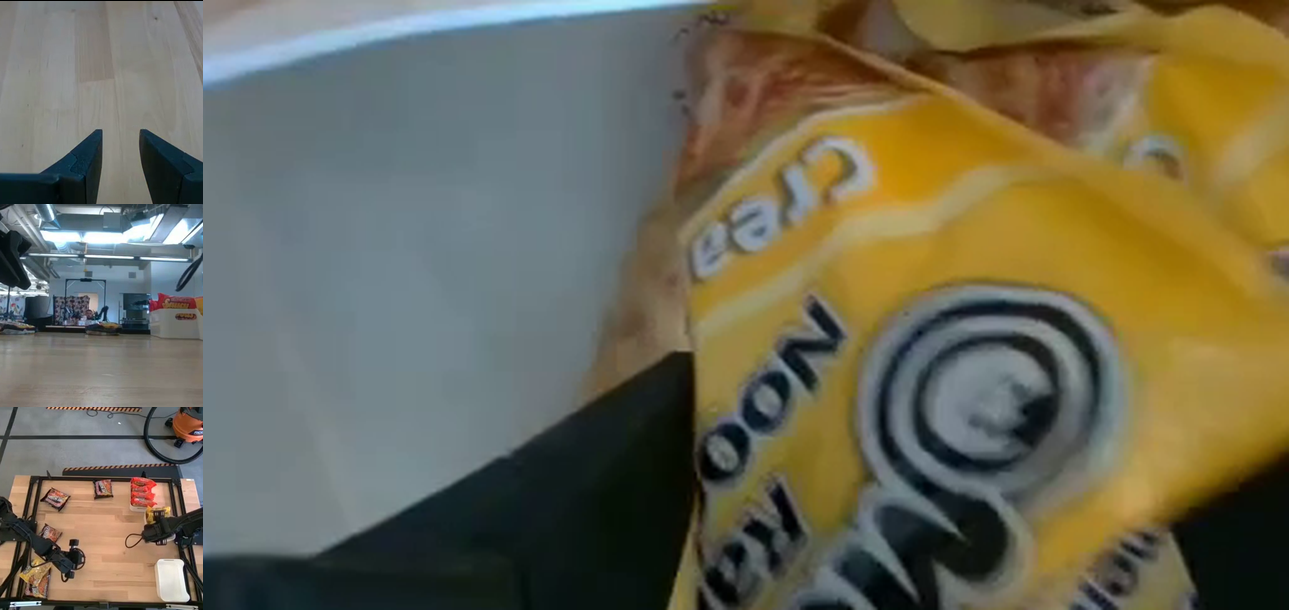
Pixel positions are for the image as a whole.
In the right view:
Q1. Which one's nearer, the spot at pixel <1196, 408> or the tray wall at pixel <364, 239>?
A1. The spot at pixel <1196, 408>.

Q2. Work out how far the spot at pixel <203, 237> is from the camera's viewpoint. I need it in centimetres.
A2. Around 13.8cm.

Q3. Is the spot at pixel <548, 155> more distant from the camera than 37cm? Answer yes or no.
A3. No.

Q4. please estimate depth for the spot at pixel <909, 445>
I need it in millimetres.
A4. Around 75mm.

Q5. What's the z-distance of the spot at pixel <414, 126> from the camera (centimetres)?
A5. Around 14.1cm.

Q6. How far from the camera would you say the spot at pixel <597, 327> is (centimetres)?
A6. Around 17.0cm.

